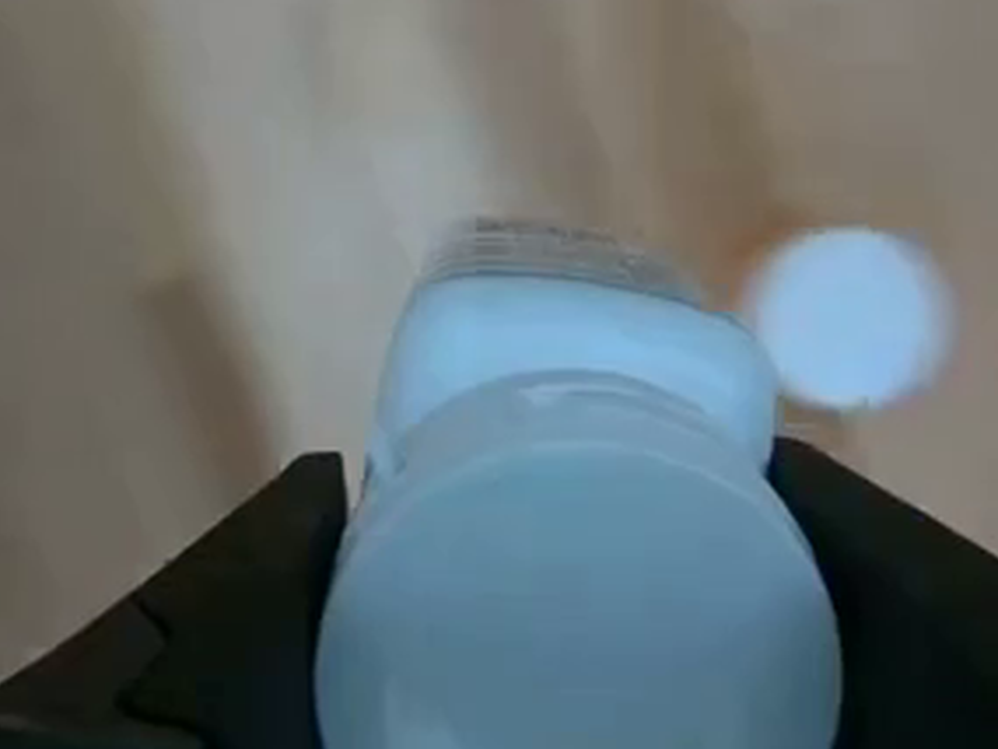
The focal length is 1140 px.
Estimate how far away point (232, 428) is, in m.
0.375
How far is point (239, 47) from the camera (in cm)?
35.6
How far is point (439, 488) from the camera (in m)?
0.080
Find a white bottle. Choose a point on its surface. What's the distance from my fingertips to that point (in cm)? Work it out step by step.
Where the fingertips would meet: at (536, 507), depth ≈ 11.0 cm
White bottle: at (579, 645), depth ≈ 8.0 cm
Ahead = object depth - fingertip depth = 8.0 - 11.0 = -3.0 cm
Right of the fingertips ≈ 0.0 cm
Down from the fingertips ≈ 0.5 cm
Straight-line distance = √(ahead² + right² + down²) = √((-3.0)² + 0.0² + 0.5²) = 3.0 cm
